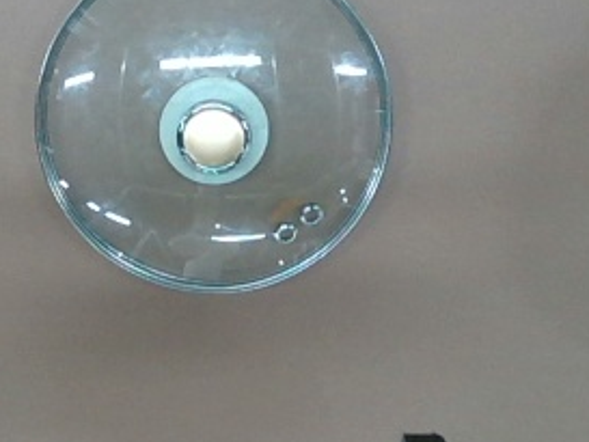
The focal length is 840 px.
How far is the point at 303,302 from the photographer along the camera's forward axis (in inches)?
23.58

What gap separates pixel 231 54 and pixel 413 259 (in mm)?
190

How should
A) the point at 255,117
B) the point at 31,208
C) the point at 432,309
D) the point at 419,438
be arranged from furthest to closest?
the point at 432,309 > the point at 31,208 > the point at 255,117 > the point at 419,438

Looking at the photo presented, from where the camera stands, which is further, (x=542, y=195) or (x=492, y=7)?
(x=542, y=195)

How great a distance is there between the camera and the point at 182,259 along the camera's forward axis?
58.3 centimetres

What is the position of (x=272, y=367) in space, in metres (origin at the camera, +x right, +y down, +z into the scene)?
(-0.017, 0.103, 0.610)

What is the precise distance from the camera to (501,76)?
22.38 inches

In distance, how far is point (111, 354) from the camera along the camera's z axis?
0.597m

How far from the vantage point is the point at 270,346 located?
60.5cm

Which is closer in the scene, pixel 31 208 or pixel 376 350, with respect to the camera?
pixel 31 208

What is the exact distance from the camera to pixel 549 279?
0.609 m

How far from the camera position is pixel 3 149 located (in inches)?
21.75

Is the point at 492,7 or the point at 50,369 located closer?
the point at 492,7

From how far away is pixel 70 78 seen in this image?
54.3 centimetres

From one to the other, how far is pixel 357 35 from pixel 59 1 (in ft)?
0.652

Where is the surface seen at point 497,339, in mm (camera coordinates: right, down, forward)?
(141, 82, 618)

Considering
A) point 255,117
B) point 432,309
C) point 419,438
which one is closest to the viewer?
point 419,438

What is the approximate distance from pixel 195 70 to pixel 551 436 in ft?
1.208

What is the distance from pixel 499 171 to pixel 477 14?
0.108 m

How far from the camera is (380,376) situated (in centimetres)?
61.8

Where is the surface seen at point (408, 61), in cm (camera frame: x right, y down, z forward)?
(7.5, -10.7, 56.1)

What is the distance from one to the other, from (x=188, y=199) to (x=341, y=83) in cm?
13.1

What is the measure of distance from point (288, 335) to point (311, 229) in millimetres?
79
